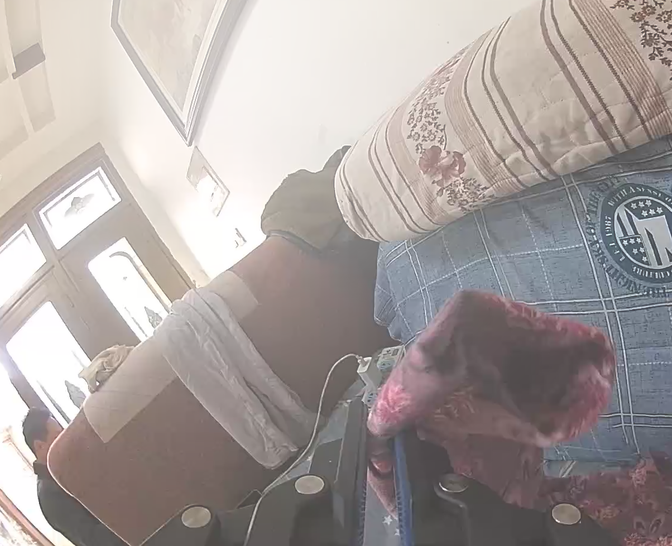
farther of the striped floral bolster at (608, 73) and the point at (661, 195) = the point at (661, 195)
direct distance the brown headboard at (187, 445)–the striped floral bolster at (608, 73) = 31.5 inches
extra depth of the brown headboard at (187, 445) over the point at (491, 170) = 9.8 inches
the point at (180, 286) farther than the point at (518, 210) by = 79.8 inches
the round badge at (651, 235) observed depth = 11.0 inches
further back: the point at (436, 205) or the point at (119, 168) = the point at (119, 168)
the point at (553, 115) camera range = 10.5 inches
